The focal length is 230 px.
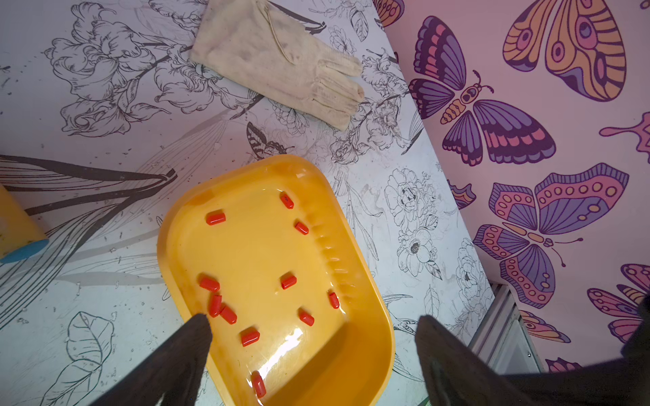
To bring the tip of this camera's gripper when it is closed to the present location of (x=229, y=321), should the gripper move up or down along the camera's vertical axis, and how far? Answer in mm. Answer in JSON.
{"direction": "down", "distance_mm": 62}

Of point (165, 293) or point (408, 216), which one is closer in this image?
point (165, 293)

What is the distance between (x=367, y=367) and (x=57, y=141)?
358mm

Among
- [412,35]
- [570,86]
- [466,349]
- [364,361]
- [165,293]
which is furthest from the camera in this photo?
[412,35]

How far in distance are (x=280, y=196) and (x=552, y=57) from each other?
0.461 m

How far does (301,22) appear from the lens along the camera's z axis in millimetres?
362

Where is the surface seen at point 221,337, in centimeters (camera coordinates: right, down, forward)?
(-9.0, 12.7, 22.3)

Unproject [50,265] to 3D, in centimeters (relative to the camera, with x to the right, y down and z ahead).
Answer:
(-20.8, 4.9, 17.9)

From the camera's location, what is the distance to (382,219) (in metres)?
0.369

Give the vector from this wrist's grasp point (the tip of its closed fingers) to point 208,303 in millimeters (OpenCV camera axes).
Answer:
(-103, 45, 128)

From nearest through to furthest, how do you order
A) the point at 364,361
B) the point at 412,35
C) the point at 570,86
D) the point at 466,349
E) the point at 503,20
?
the point at 466,349 < the point at 364,361 < the point at 570,86 < the point at 503,20 < the point at 412,35

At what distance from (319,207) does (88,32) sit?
0.920 feet

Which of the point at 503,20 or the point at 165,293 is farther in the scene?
the point at 503,20

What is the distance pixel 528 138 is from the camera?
40.5cm

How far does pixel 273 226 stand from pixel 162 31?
0.240m

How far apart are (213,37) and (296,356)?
36.4cm

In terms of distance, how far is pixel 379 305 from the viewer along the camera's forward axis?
250 mm

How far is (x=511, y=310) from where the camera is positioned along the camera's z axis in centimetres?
50.2

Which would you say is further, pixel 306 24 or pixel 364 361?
pixel 306 24

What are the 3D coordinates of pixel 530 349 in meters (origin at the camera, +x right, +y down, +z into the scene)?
(0.484, 0.315, 0.507)

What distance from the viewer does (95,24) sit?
0.225 metres

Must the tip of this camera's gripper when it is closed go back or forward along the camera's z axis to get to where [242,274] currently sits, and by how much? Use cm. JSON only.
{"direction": "forward", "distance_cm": 14.9}

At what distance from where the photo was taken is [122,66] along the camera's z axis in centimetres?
22.9

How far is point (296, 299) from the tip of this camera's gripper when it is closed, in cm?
18.4

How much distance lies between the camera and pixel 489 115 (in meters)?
0.436

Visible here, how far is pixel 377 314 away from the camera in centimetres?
25.8
